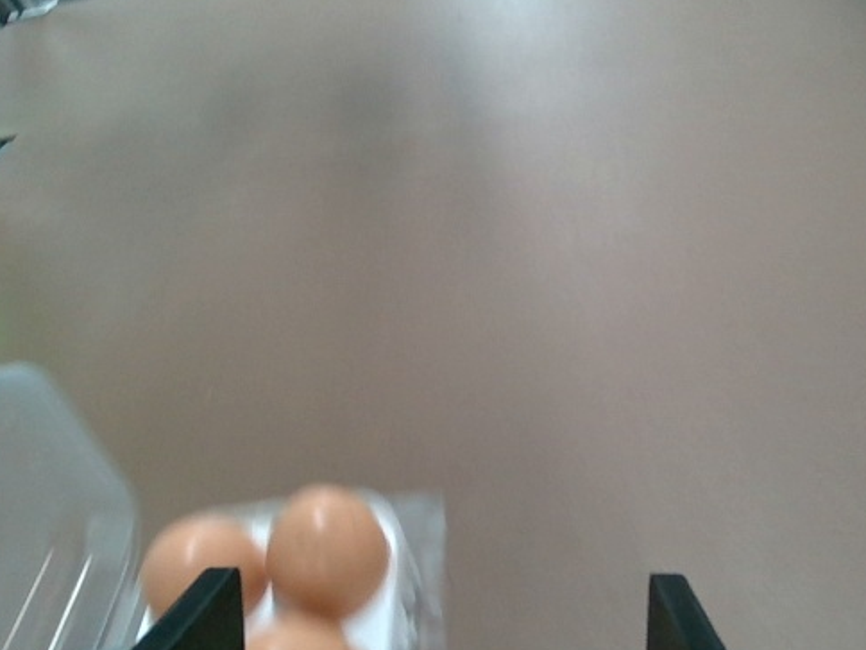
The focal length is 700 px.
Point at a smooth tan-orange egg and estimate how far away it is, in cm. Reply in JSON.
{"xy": [203, 541], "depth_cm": 22.9}
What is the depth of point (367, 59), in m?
0.708
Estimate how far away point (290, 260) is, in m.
0.459
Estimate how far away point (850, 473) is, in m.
0.272
